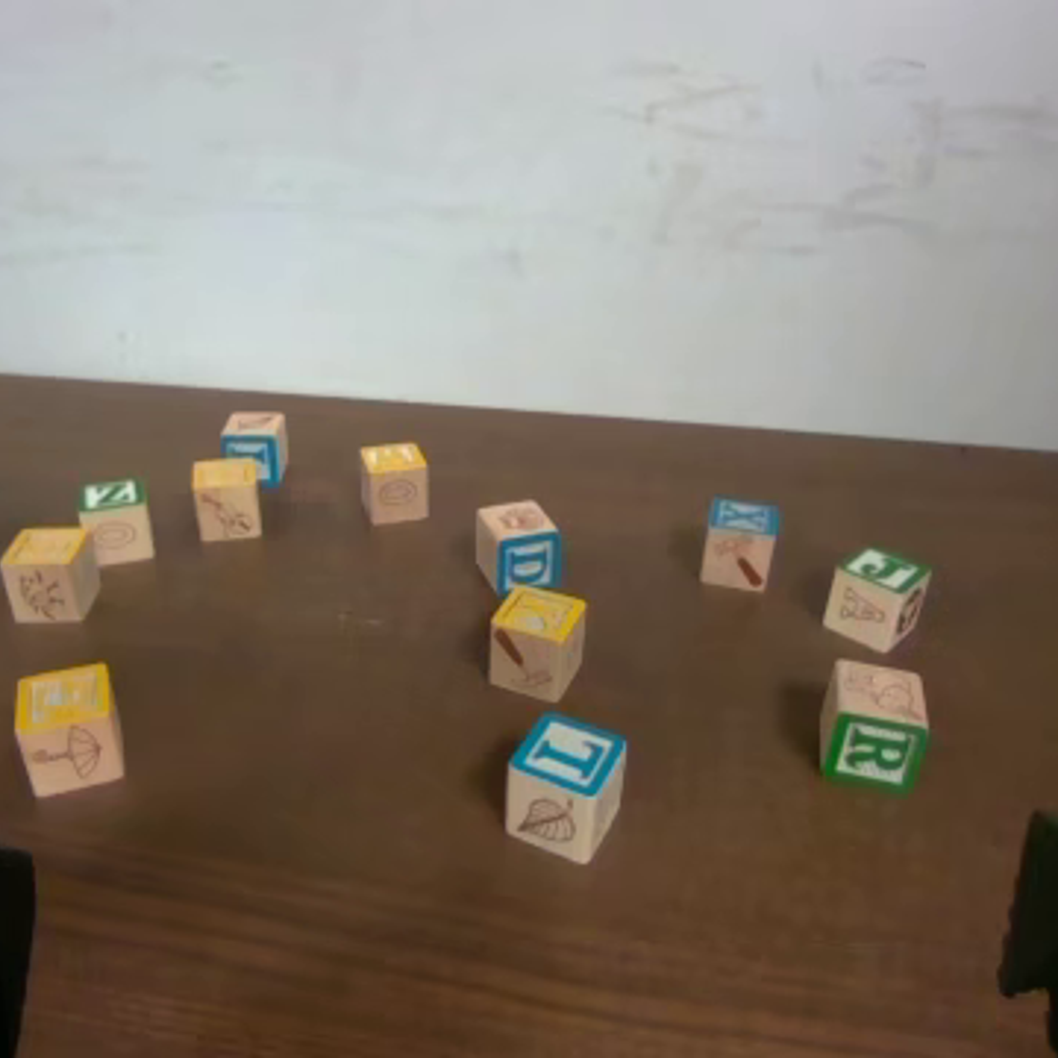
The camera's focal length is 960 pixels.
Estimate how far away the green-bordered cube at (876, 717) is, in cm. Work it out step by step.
Real span: about 4.2 cm
Endpoints: (864, 782), (886, 669)
Span in pixels = sqrt((886 - 864)^2 + (782 - 669)^2) = 115 px
Distance from the camera = focal length * real span / span in pixels = 960 * 4.2 / 115 = 35.1 cm
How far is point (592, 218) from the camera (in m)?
0.565
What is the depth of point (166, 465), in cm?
55.5
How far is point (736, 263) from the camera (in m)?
0.564
